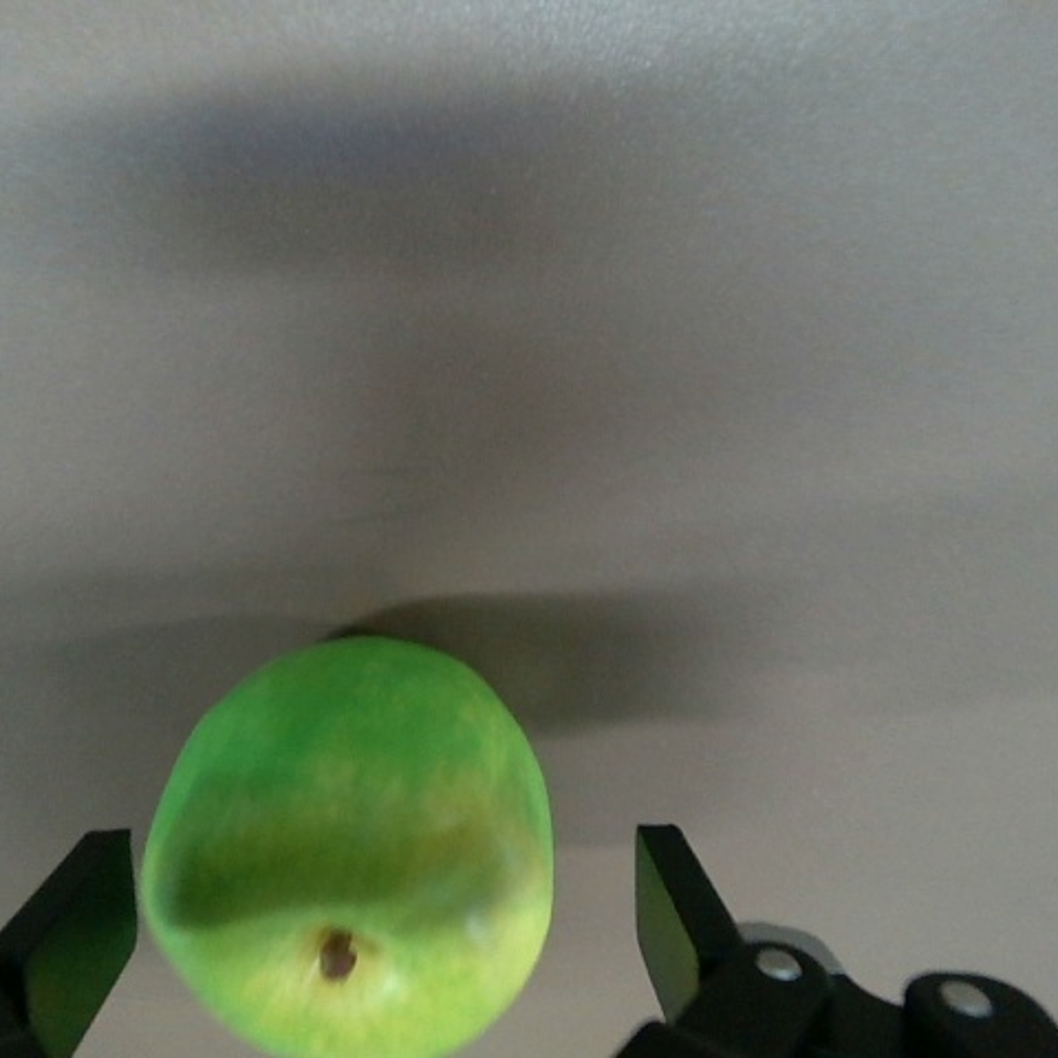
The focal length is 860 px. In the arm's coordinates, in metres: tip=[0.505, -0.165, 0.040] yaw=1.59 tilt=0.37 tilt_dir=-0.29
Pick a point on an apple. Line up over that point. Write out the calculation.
Apple: pixel (349, 849)
Spot straight below the gripper: (385, 842)
Offset right in the picture ≈ -0.003 m
Offset up in the picture ≈ 0.013 m
Picture right, in the arm's axes = (cos(yaw), sin(yaw)) = (cos(1.59), sin(1.59)) = (-0.019, 1.000)
Picture up, in the arm's axes = (-sin(yaw), cos(yaw)) = (-1.000, -0.019)
Move = offset right × picture right + offset up × picture up = -0.003 × (-0.019, 1.000) + 0.013 × (-1.000, -0.019) = (-0.013, -0.003) m
Target = tip + move = (0.505, -0.165) + (-0.013, -0.003) = (0.492, -0.168) m
Length of the move = √((-0.013)² + (-0.003)²) = 0.013 m
Lined up already (within 0.02 m)? 0.013 < 0.02, so yes
